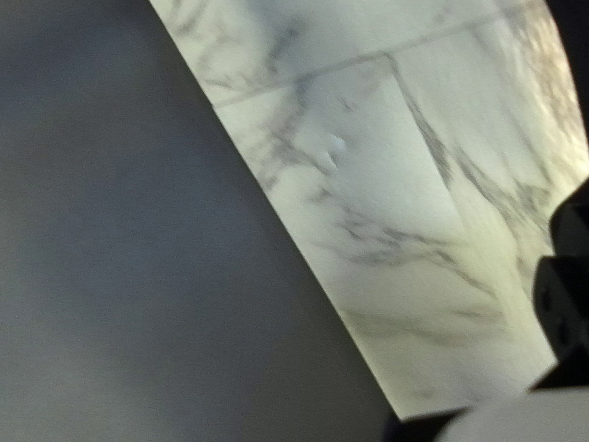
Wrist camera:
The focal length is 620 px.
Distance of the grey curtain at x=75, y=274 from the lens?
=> 38.9cm
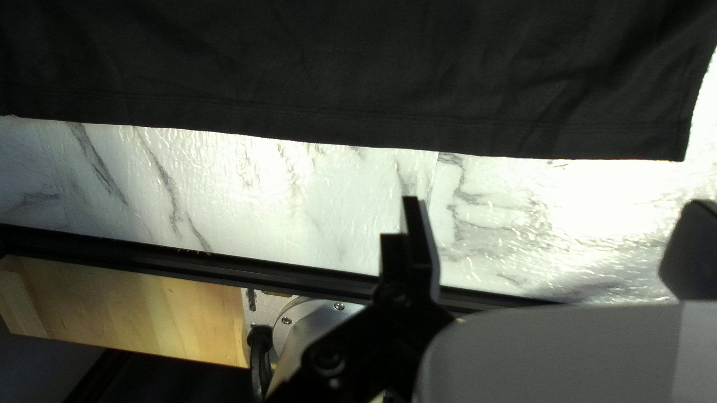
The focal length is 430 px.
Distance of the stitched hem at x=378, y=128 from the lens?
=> 29.7cm
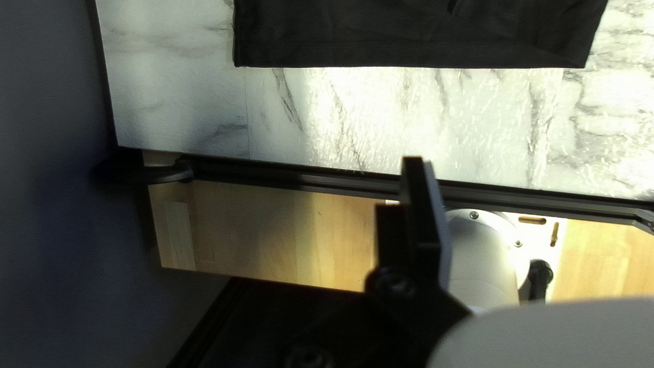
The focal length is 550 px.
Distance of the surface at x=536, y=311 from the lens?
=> 7.4cm
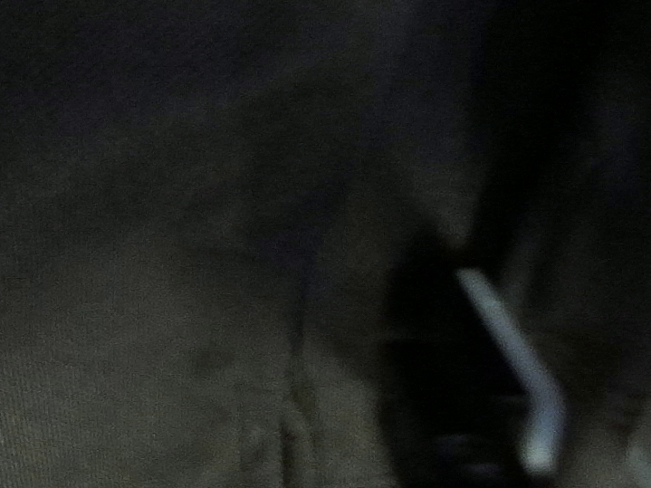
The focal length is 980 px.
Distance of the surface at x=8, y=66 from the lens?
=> 11.6cm
